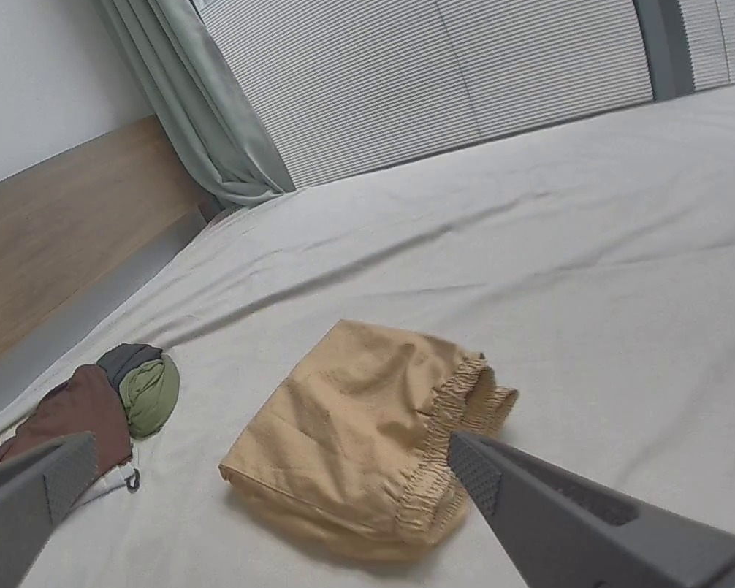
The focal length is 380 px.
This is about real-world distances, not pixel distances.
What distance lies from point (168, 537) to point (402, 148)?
1198mm

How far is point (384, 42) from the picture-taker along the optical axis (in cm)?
103.3

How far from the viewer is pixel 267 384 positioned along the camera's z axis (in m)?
0.503

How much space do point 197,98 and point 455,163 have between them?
886mm

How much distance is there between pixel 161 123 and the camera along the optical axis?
1.174 metres

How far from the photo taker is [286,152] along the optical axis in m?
1.314

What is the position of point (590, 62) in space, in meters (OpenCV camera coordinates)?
(0.696, -0.641, 0.952)

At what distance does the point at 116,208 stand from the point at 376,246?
0.868 meters

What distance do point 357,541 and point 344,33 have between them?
1.260 m

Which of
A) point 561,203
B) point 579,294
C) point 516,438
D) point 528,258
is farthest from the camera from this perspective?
point 561,203

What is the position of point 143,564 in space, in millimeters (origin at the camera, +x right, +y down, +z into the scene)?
(-212, 294, 306)

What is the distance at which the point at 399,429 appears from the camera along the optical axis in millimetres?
333

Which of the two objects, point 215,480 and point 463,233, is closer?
point 215,480

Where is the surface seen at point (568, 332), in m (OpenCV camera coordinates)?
(0.222, 0.045, 0.412)

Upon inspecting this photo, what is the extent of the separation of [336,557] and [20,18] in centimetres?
158.0

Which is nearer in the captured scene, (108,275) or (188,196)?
(108,275)

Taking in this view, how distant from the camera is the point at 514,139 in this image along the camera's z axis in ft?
3.253

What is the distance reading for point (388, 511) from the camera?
273mm

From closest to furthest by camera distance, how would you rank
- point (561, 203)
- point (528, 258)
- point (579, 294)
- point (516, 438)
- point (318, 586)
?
point (318, 586) → point (516, 438) → point (579, 294) → point (528, 258) → point (561, 203)

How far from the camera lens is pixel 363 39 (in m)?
1.037

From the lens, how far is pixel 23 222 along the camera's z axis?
0.726 m

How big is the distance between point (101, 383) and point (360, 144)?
106.4cm

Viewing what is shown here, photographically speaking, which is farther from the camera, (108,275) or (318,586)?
(108,275)
